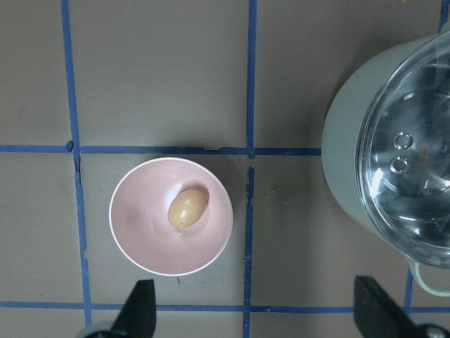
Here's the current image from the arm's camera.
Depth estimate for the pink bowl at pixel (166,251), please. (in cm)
42.3 centimeters.
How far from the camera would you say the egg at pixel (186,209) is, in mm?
419 millimeters.
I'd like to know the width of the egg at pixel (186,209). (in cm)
5.7 centimeters.
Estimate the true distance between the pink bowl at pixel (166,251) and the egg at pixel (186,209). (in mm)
62 millimeters.
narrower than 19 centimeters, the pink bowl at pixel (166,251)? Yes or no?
Yes.
